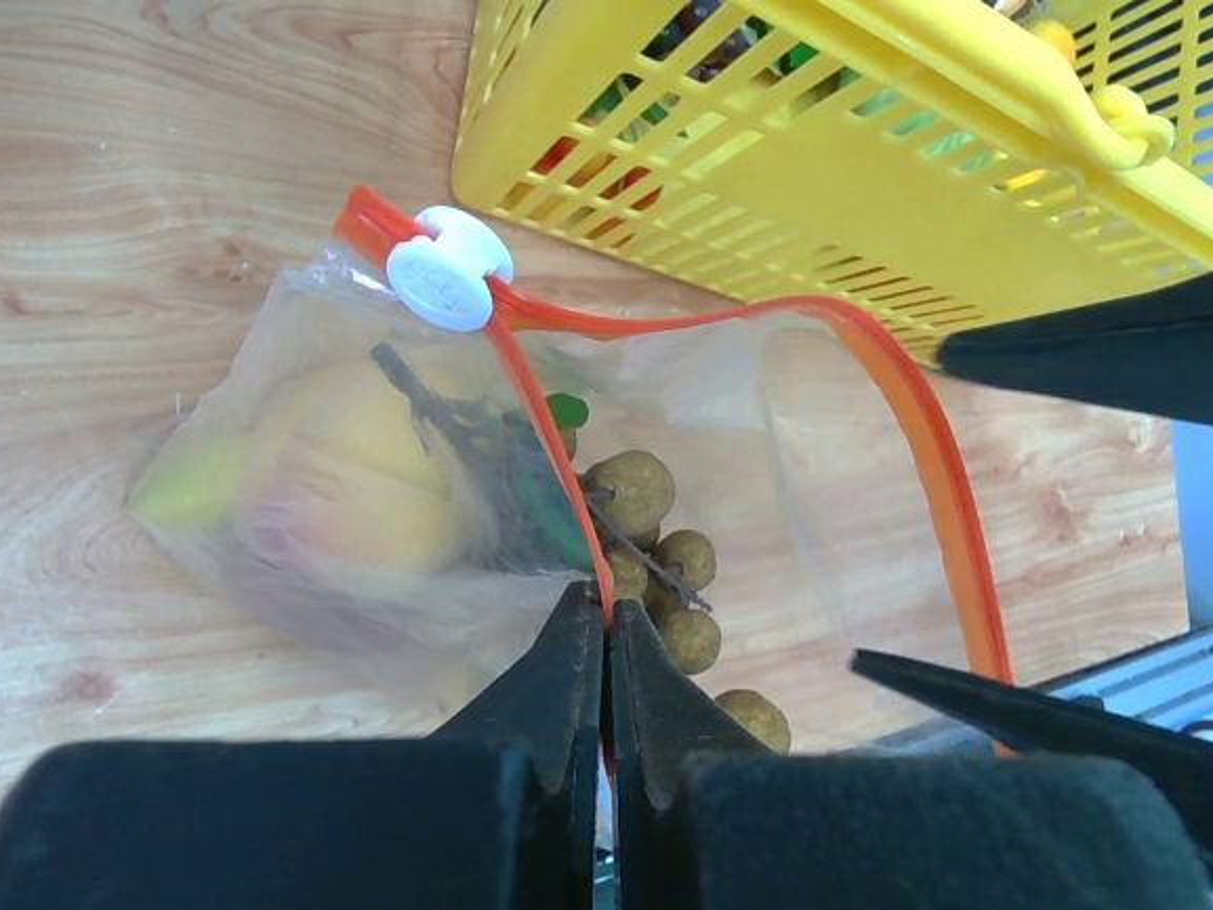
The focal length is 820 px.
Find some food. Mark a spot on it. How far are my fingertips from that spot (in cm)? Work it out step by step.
Where the fingertips would meet: at (605, 614), depth: about 14.9 cm
Food: at (692, 639), depth: about 26.0 cm
Forward = object depth - fingertip depth = 26.0 - 14.9 = 11.1 cm
Right of the fingertips: about 2.7 cm
Down from the fingertips: about 2.2 cm
Distance = sqrt(forward^2 + right^2 + down^2) = sqrt(11.1^2 + 2.7^2 + 2.2^2) = 11.6 cm
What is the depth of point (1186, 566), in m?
0.73
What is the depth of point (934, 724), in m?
0.52
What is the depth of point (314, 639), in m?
0.34
